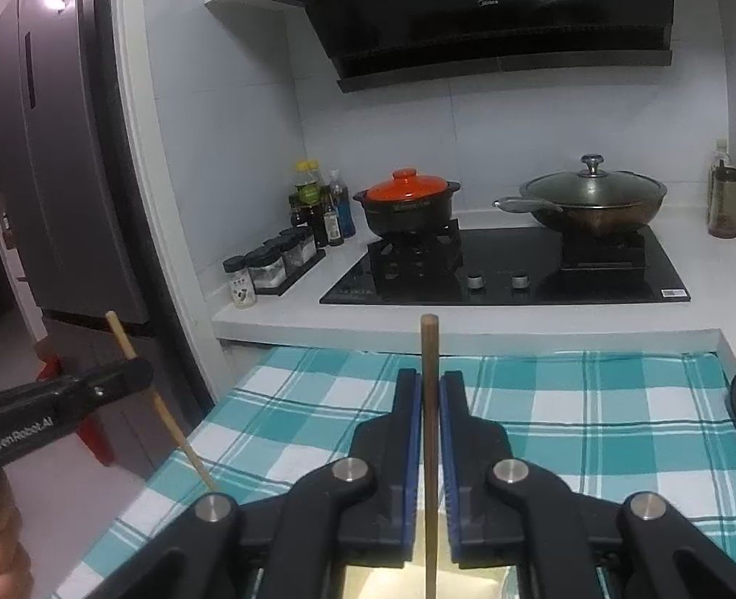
Q: Taking depth into account, what's the distance between the surface at (483, 91) and the surface at (164, 347)?
A: 104.3 cm
Q: depth of the surface at (650, 38)
A: 75.0 cm
Q: What's the distance between the surface at (706, 263) and the surface at (193, 417)?
A: 131.1 cm
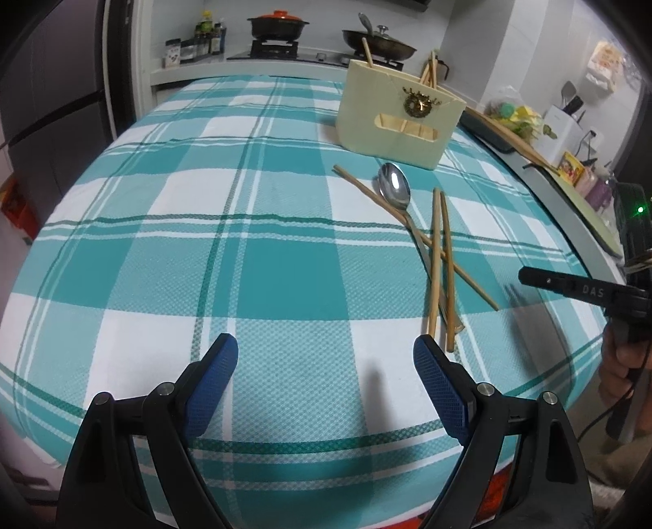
Q: Taking depth into account, what's the distance between the surface at (200, 211) and the surface at (237, 162)?
A: 9.1 cm
Q: depth of the surface at (226, 303)
A: 15.3 cm
Q: What's the distance between the surface at (399, 411) and the surface at (389, 399)?
A: 1.0 cm
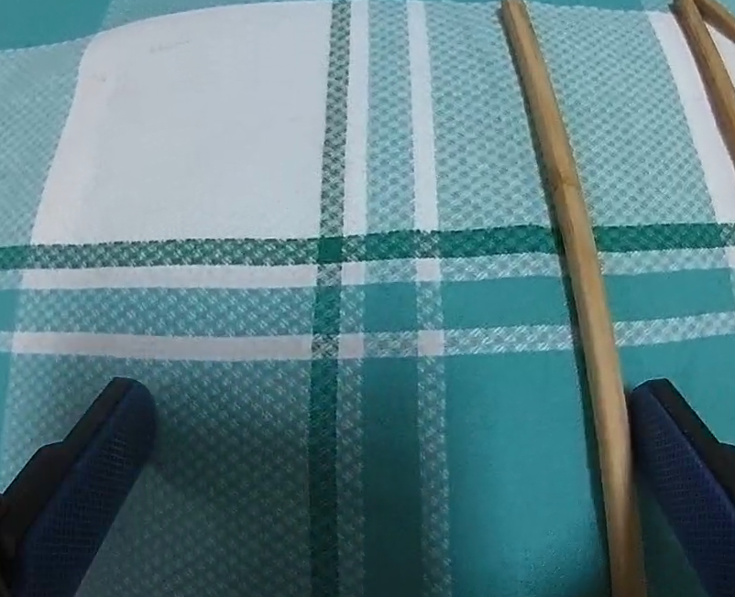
Q: Taking depth into account, what's the distance between the surface at (479, 399) and the surface at (424, 79)?
A: 8.2 cm
Q: depth of the surface at (594, 151)
A: 12.9 cm
Q: What's the distance between the surface at (594, 151) and the surface at (195, 503)?
A: 12.2 cm
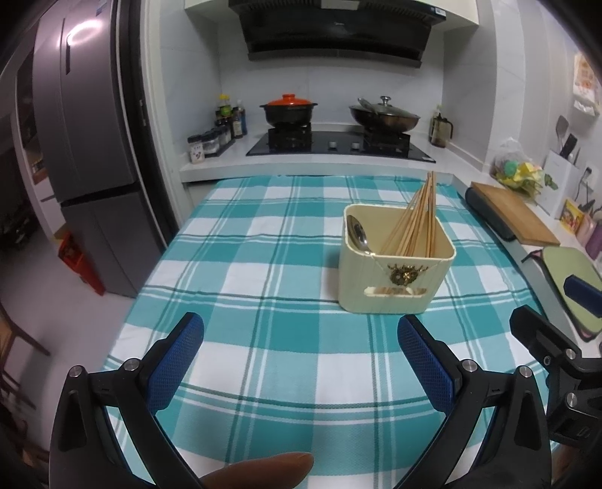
Q: Taking depth into account, what's the distance between the surface at (148, 94) and the surface at (258, 115)?
A: 71.5 cm
Q: depth of the surface at (444, 289)
A: 37.1 cm
Q: What's the distance between the surface at (444, 112) and the surface at (397, 150)?
A: 55.6 cm
